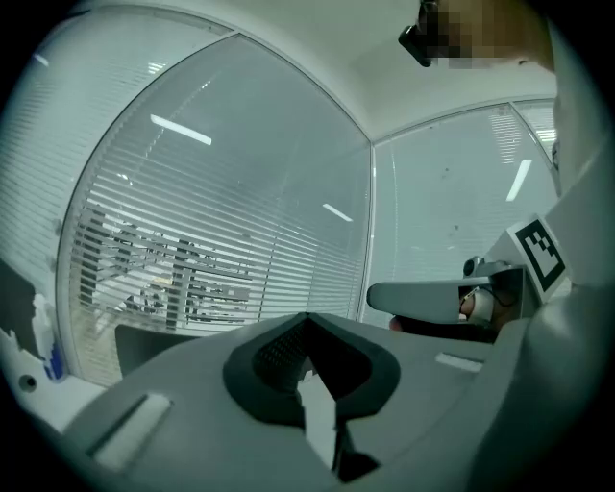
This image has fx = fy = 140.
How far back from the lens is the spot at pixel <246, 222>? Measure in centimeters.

roughly 42.3 cm

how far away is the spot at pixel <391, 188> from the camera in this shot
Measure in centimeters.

roughly 88.8 cm

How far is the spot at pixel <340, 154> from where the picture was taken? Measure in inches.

roughly 30.4 in

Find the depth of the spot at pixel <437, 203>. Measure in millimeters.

roughly 640 mm

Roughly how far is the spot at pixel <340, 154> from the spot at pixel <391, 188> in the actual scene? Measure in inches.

roughly 16.9 in

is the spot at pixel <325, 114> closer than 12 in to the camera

no

